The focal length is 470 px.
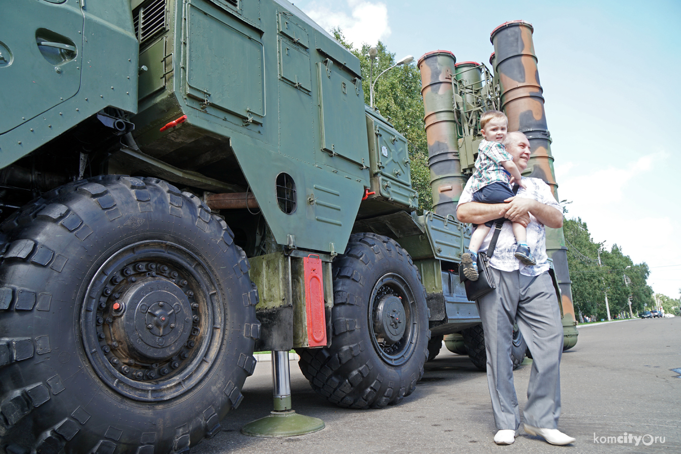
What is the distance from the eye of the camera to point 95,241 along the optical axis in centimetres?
241

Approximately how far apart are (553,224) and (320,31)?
3017 mm

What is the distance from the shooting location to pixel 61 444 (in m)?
2.09

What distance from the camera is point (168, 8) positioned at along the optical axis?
10.7 ft

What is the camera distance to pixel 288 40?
4.19 metres

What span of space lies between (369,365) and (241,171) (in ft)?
6.62

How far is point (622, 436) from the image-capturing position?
9.18ft

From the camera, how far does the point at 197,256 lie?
2883 mm

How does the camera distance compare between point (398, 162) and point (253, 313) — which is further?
point (398, 162)

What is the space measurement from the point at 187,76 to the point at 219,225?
104cm

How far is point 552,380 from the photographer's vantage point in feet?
9.12

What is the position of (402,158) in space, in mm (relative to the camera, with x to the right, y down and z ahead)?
(783, -870, 5902)

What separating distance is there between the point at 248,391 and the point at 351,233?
2643 millimetres

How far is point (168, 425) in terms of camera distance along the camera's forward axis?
8.09ft

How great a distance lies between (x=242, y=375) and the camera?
297 cm

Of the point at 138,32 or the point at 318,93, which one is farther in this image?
the point at 318,93

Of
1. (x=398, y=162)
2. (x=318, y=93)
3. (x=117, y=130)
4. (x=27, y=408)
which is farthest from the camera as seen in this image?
(x=398, y=162)

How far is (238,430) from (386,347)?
1.70m

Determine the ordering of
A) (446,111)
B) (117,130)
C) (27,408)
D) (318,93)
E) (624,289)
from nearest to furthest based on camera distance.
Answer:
1. (27,408)
2. (117,130)
3. (318,93)
4. (446,111)
5. (624,289)

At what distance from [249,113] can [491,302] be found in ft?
7.30

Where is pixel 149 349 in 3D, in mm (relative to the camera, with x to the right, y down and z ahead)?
(-1038, 666, 2533)

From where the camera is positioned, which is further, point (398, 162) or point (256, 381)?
point (256, 381)

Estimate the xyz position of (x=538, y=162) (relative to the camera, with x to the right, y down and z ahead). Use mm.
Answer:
(5021, -1633, 11781)
